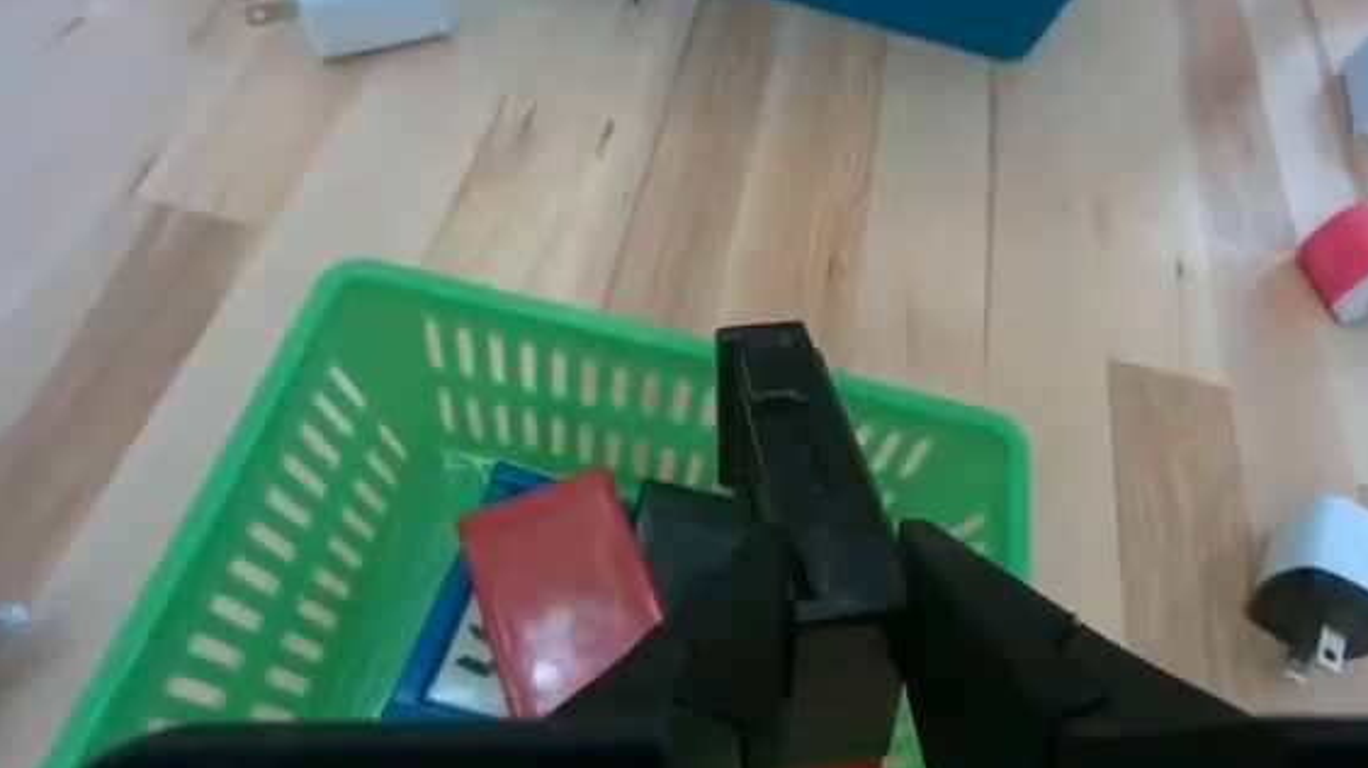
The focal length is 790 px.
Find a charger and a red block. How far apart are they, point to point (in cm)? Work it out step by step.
Charger: at (363, 15), depth ≈ 25.8 cm
Red block: at (557, 565), depth ≈ 17.0 cm
Gap in the image plane ≈ 18.8 cm
Depth gap = 25.8 − 17.0 = 8.8 cm
Straight-line distance = √(gap in the image plane² + depth gap²) = √(18.8² + 8.8²) = 20.8 cm
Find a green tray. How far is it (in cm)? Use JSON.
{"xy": [438, 377], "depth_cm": 19.2}
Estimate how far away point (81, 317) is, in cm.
20.7
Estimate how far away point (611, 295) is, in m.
0.24
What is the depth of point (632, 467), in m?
0.21
